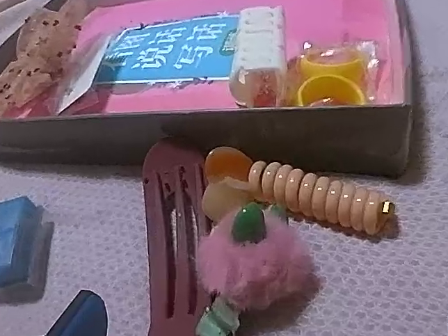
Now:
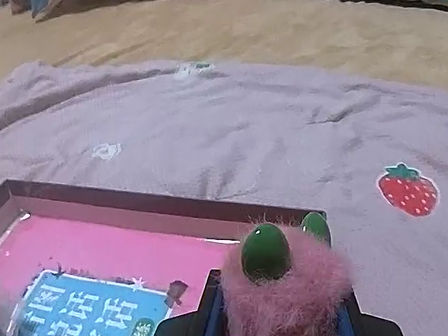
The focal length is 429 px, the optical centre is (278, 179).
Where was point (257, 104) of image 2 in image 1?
out of view
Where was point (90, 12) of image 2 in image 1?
out of view
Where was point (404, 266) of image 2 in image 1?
out of view
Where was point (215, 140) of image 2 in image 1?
out of view
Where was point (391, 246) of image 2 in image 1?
out of view
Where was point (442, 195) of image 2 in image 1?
out of view
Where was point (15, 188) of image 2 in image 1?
out of view
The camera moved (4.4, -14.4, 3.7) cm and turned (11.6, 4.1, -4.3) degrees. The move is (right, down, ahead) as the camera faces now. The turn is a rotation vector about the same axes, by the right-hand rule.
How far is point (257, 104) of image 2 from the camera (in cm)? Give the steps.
Same point in image 1: out of view, so can't triangulate
Estimated depth: about 51.4 cm
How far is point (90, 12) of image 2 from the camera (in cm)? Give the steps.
Same point in image 1: out of view, so can't triangulate
Estimated depth: about 110.2 cm
